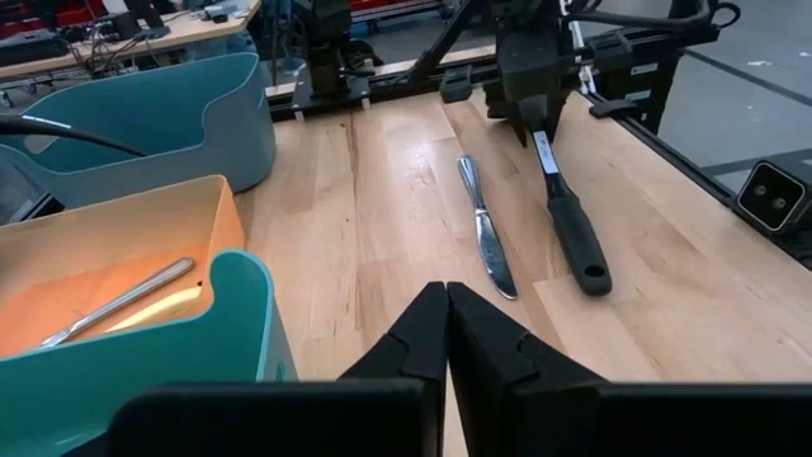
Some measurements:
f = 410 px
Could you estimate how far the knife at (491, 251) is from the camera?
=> 366 millimetres
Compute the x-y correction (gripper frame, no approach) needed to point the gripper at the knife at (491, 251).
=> right by 62 millimetres, down by 86 millimetres
